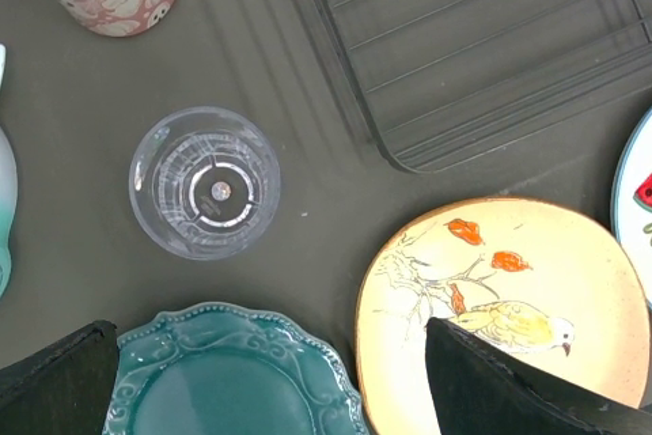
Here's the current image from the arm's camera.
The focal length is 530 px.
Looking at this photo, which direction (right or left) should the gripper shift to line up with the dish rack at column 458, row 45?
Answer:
Right.
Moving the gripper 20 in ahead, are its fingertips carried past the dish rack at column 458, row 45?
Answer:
Yes.
